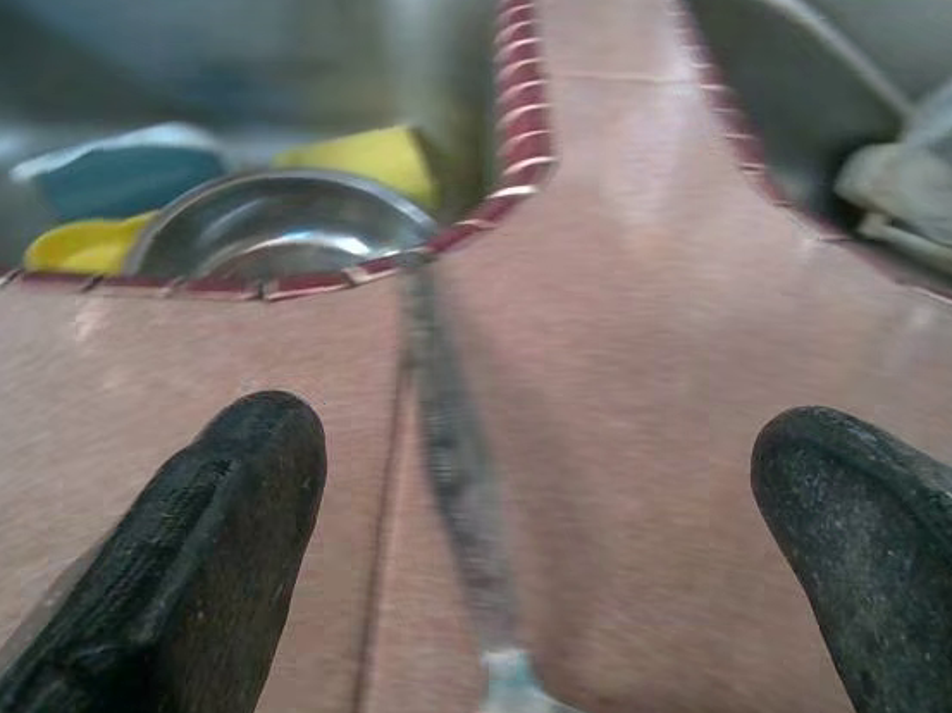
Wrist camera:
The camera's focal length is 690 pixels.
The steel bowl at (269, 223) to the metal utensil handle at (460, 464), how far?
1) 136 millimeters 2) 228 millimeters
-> 2
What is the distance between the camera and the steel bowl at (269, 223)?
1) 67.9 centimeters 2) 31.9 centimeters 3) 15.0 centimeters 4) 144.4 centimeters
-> 2
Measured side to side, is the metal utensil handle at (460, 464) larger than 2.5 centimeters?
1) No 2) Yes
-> 1
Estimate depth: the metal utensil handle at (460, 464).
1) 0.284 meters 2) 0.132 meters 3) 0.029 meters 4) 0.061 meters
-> 2
